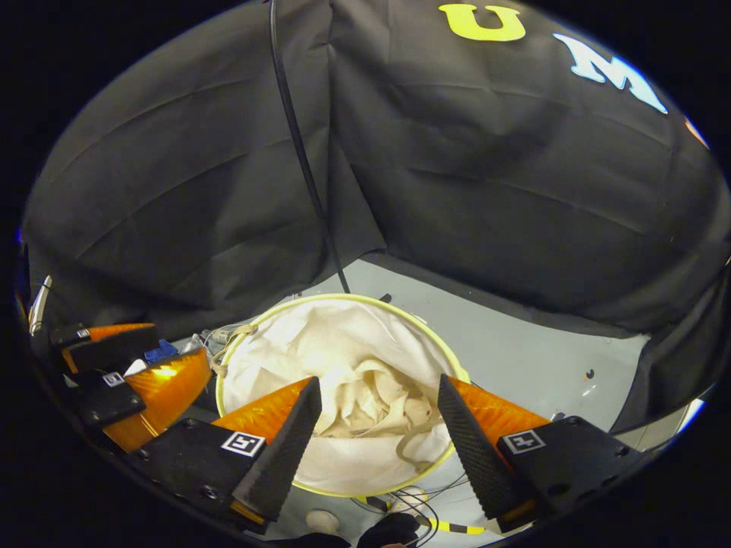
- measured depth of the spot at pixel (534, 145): 45.8 centimeters
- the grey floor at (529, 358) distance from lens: 58.6 centimeters
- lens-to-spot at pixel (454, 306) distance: 78.4 centimeters
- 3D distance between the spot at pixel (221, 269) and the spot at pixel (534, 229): 109.2 centimeters
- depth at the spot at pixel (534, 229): 59.7 centimeters
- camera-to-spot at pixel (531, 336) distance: 63.7 centimeters
